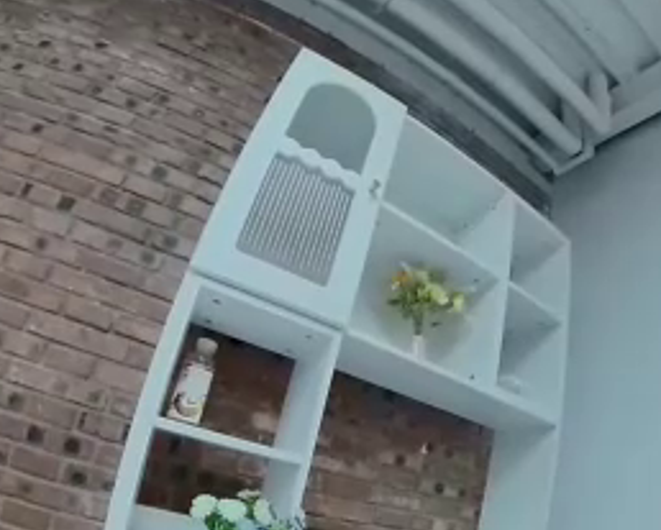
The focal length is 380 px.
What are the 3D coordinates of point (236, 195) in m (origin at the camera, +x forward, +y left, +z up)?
(0.738, 0.169, 0.129)

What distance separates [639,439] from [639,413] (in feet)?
0.29

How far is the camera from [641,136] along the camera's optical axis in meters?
1.58

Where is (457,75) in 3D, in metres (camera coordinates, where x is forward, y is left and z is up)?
(1.591, -0.492, 0.803)

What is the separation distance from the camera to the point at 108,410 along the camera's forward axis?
76.9 cm

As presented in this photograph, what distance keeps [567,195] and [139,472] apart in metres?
2.09

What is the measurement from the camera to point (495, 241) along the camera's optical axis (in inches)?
43.71

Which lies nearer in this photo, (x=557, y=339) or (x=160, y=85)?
(x=557, y=339)

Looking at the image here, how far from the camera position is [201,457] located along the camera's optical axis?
79.8 cm

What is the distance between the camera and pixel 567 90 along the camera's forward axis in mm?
1396

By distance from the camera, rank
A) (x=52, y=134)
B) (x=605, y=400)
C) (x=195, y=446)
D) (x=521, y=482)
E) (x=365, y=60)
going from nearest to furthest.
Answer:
(x=195, y=446), (x=521, y=482), (x=52, y=134), (x=605, y=400), (x=365, y=60)

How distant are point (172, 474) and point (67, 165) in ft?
2.69

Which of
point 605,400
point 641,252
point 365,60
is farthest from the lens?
point 365,60

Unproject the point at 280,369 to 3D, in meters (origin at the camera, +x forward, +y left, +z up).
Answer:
(0.959, 0.130, -0.260)

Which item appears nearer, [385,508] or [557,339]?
[385,508]

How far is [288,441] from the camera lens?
69.3cm

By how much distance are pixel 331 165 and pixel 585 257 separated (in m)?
1.27

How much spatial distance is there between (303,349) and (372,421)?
36.9 centimetres

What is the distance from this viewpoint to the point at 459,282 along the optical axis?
103.1cm

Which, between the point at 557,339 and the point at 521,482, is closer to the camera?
the point at 521,482

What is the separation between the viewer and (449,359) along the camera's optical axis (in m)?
1.00

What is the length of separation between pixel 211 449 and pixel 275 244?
49.6 centimetres

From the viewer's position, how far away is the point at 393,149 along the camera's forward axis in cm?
96.3
